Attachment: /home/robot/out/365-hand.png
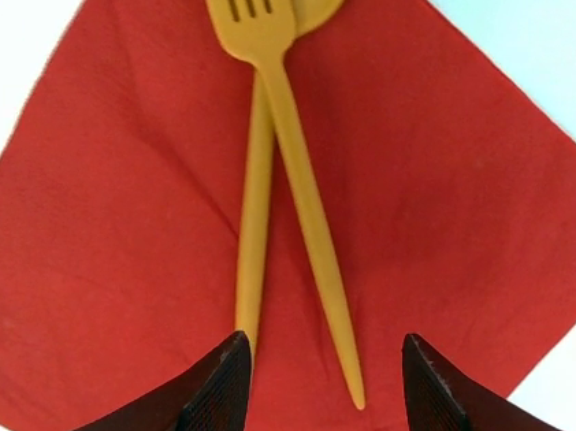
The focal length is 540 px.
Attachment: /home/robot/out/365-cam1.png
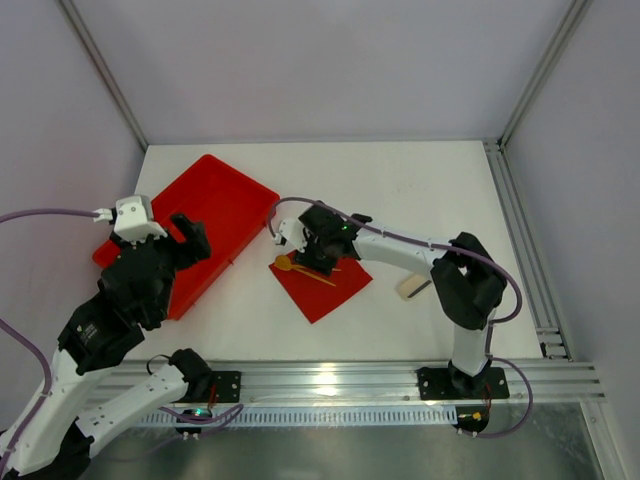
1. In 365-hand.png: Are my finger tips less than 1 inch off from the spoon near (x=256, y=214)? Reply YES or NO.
NO
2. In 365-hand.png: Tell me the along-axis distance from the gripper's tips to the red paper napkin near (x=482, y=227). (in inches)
About 2.2 inches
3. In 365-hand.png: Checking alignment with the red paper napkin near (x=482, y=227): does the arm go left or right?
Right
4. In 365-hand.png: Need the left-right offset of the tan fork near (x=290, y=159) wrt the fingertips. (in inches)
0.4 inches to the left
